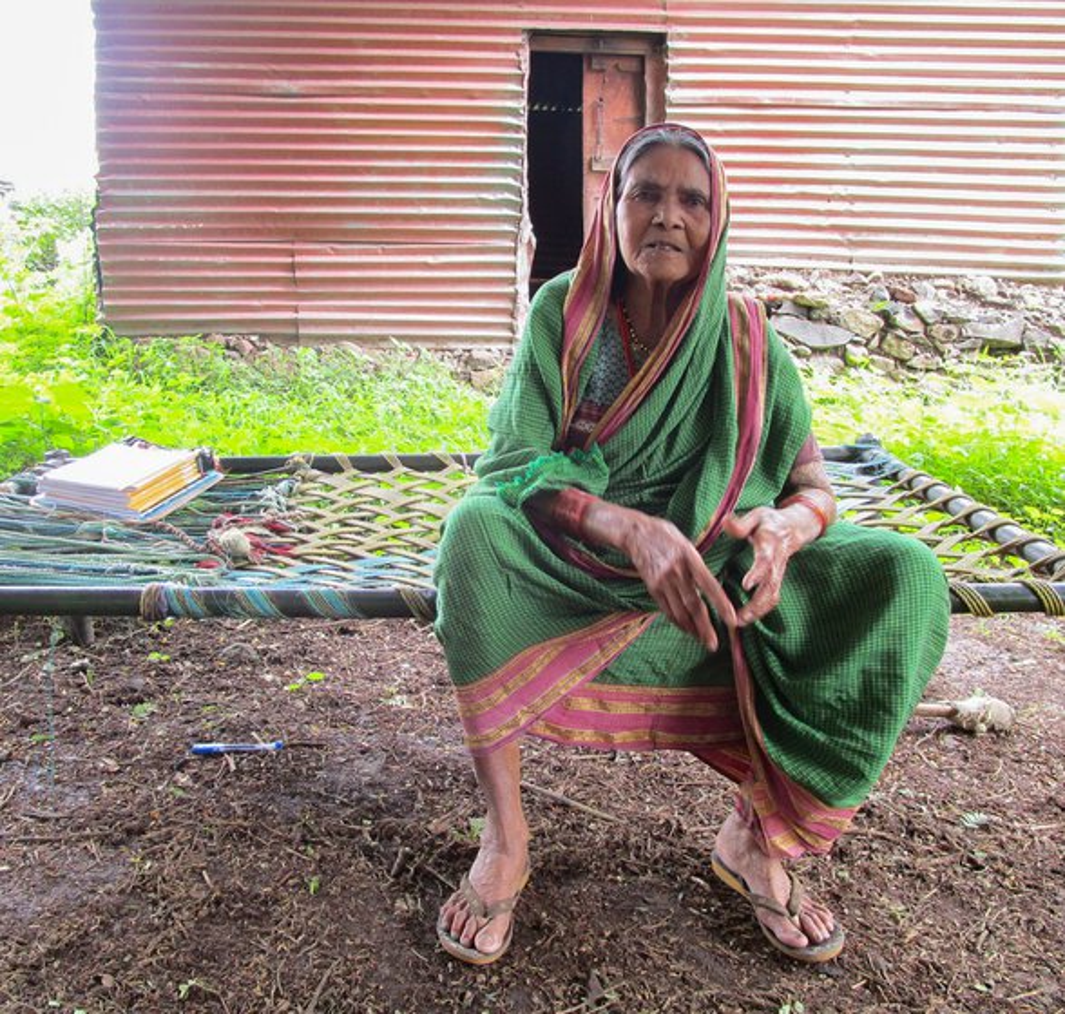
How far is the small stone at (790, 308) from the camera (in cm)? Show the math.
Edges: (772, 310), (808, 311)
Physical size ≈ 25.0 cm
Size in pixels = √((808 - 772)² + (311 - 310)²) = 36 px
Focal length ≈ 950 px
Depth = focal length · physical size / size in pixels = 950 · 25.0 / 36 = 659.7 cm
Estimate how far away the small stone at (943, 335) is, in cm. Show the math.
Edges: (926, 334), (960, 332)
Physical size ≈ 23.8 cm
Size in pixels = √((960 - 926)² + (334 - 332)²) = 34 px
Depth = focal length · physical size / size in pixels = 950 · 23.8 / 34 = 665.0 cm
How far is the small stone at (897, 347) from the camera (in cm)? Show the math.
Edges: (880, 339), (915, 355)
Physical size ≈ 27.0 cm
Size in pixels = √((915 - 880)² + (355 - 339)²) = 38 px
Depth = focal length · physical size / size in pixels = 950 · 27.0 / 38 = 675.0 cm
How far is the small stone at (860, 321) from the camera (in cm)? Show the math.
Edges: (838, 310), (881, 329)
Physical size ≈ 33.3 cm
Size in pixels = √((881 - 838)² + (329 - 310)²) = 47 px
Depth = focal length · physical size / size in pixels = 950 · 33.3 / 47 = 673.1 cm
